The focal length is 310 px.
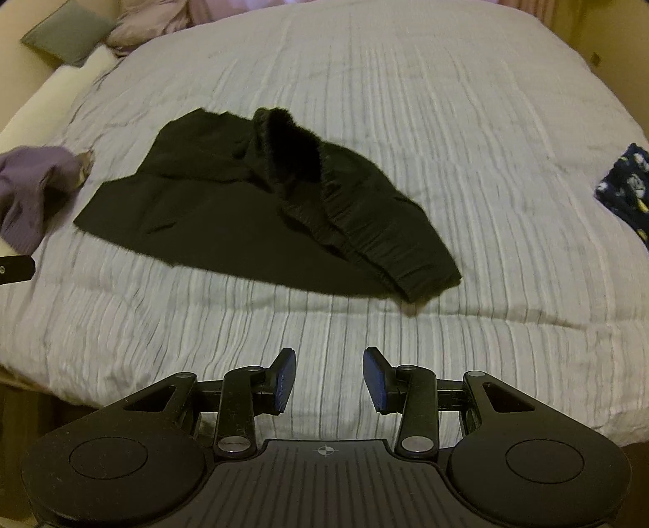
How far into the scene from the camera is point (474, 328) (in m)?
0.345

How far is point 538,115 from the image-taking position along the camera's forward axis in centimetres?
49.6

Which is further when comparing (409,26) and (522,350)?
(409,26)

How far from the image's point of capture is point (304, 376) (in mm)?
337

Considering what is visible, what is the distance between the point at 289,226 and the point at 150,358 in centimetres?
27.3

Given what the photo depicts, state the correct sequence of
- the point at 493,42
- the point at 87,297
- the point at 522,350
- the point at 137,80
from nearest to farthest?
1. the point at 522,350
2. the point at 87,297
3. the point at 493,42
4. the point at 137,80

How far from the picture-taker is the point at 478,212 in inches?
16.43

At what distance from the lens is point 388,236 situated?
0.377m

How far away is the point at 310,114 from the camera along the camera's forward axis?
57.0 centimetres

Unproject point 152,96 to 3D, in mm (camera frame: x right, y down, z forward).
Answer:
(-521, -517, 745)

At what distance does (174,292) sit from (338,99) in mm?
482

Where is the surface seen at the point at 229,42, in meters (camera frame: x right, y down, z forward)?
(-0.319, -0.752, 0.826)

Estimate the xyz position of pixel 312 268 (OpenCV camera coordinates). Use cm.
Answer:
(-1.5, 0.5, 38.9)

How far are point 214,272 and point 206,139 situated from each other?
0.325 m

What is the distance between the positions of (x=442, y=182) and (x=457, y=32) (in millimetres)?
659

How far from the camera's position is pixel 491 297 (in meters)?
0.360

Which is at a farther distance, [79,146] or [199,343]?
[79,146]

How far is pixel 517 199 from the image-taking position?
419mm

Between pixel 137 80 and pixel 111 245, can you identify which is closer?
pixel 111 245

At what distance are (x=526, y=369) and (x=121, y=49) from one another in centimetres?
189.8

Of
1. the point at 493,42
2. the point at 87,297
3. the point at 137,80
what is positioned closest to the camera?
the point at 87,297

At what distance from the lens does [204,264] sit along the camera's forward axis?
42.3 centimetres

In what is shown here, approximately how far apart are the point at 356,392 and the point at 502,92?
67.6cm
